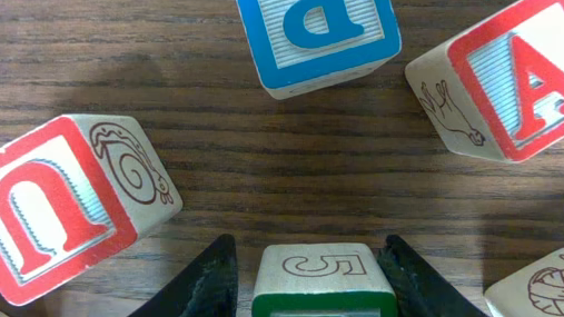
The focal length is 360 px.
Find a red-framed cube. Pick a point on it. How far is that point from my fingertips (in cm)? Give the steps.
Where the fingertips would meet: at (301, 256), depth ≈ 9.5 cm
Red-framed cube: at (518, 81), depth ≈ 7.3 cm
Ahead = object depth - fingertip depth = 7.3 - 9.5 = -2.2 cm
Right of the fingertips ≈ 4.5 cm
Down from the fingertips ≈ -4.3 cm
Distance = sqrt(ahead^2 + right^2 + down^2) = sqrt((-2.2)^2 + 4.5^2 + (-4.3)^2) = 6.6 cm
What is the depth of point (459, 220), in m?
0.104
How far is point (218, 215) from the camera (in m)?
0.102
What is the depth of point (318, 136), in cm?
10.3
